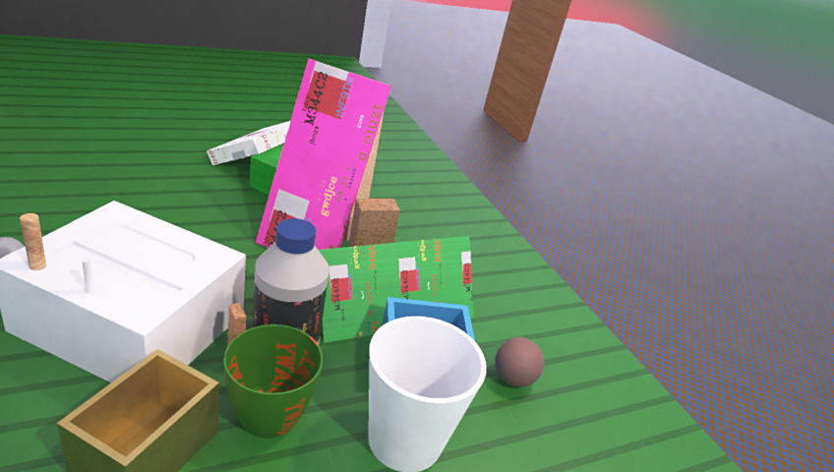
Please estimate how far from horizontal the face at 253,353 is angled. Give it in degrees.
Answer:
80°.
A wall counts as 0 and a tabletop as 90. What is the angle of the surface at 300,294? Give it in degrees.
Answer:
1°.
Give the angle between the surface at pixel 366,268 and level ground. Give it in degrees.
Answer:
58°.
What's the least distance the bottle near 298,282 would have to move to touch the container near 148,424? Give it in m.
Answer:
0.07 m.
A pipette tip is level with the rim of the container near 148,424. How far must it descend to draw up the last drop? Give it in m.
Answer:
0.05 m.
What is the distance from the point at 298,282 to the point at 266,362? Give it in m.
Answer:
0.07 m.
